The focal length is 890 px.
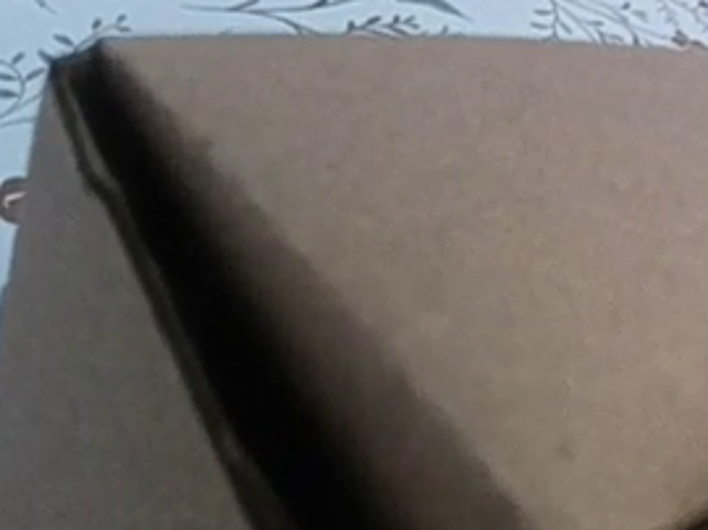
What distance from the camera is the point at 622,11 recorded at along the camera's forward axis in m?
0.348

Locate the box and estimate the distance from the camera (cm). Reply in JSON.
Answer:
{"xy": [512, 329], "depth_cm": 4.4}

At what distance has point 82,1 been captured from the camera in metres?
0.254

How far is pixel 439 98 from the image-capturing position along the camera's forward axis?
0.214ft

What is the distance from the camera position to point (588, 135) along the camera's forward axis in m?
0.066

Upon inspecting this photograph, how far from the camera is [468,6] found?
311mm

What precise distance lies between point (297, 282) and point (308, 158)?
0.034ft

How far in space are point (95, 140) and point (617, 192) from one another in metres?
0.036

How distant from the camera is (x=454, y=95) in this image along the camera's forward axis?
66 mm

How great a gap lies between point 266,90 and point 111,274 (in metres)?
0.017

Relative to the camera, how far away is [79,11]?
0.251 metres

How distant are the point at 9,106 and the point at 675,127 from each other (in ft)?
0.617

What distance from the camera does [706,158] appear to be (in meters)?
0.067

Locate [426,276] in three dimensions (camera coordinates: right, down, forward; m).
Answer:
(0.004, 0.001, 0.047)

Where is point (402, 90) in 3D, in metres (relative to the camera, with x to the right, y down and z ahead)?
(0.004, -0.013, 0.065)
